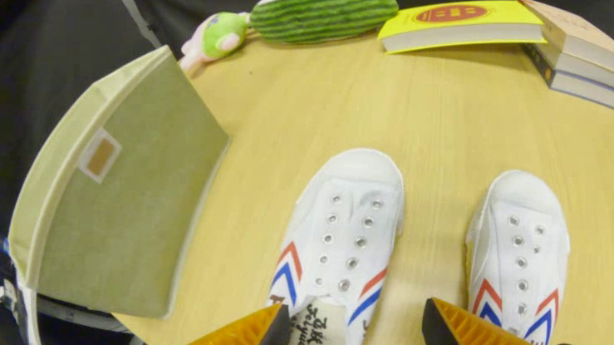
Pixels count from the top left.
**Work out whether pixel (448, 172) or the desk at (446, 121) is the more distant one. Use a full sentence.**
Of pixel (448, 172) and the desk at (446, 121), the more distant from the viewpoint is the desk at (446, 121).

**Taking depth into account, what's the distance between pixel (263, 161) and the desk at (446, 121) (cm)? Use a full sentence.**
The vector from pixel (263, 161) to the desk at (446, 121) has a length of 21.6cm.

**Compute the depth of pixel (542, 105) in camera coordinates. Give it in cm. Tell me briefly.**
The depth of pixel (542, 105) is 25.0cm.

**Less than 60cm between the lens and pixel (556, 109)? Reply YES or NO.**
YES.

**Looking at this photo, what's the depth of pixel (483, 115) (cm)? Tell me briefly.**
Pixel (483, 115) lies at roughly 26.4cm from the camera.

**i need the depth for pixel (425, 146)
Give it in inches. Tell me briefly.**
The distance from the camera to pixel (425, 146) is 10.1in.

